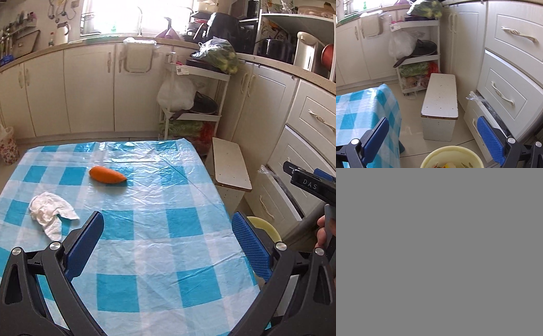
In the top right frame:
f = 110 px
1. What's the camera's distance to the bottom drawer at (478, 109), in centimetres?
Estimated at 49.4 cm.
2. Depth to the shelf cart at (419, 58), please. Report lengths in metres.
I'd estimate 0.821 m.
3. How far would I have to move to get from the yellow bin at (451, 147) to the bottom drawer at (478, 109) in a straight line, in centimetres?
22.6 cm or so.
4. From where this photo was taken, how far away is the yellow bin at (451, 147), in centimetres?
Approximately 35.6 cm.
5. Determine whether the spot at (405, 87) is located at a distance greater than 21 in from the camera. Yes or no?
Yes.
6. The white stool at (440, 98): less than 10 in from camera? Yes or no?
No.
